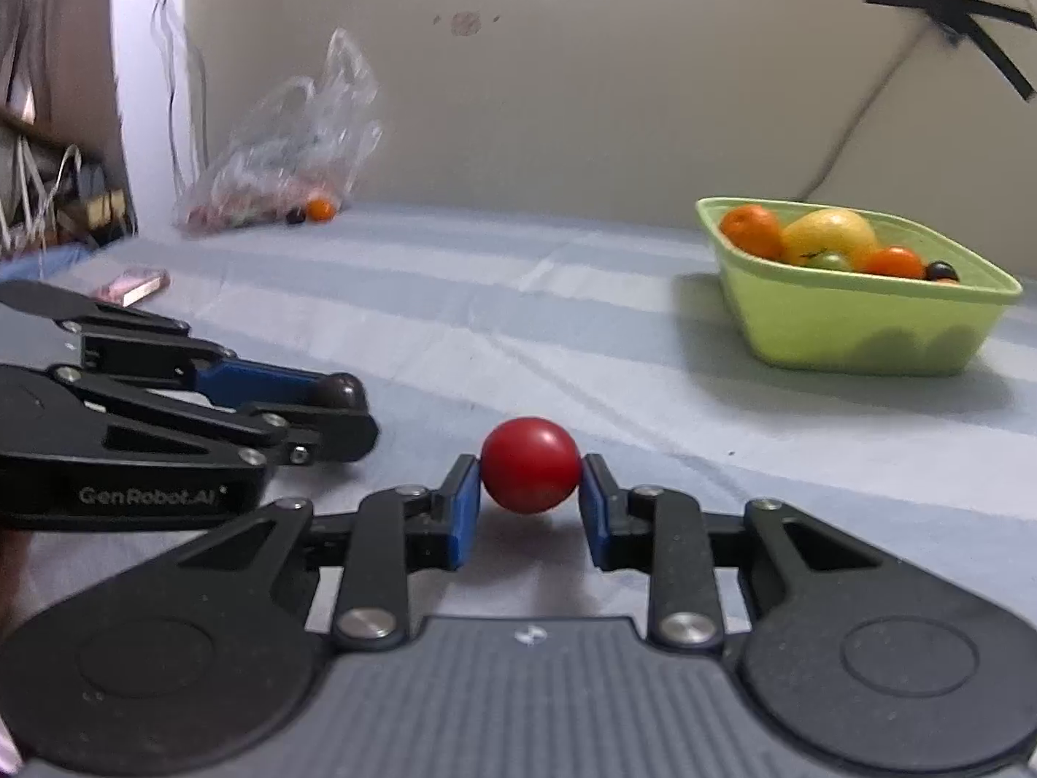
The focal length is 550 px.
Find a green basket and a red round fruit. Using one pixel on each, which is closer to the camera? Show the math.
Green basket: at (814, 320), depth: about 21.2 cm
Red round fruit: at (530, 461), depth: about 13.3 cm
Depths: 13.3 < 21.2
Closer: red round fruit
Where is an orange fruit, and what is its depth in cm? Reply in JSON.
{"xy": [752, 227], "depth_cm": 25.9}
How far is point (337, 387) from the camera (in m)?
0.17
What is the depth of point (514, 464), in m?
0.13
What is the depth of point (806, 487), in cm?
16.5
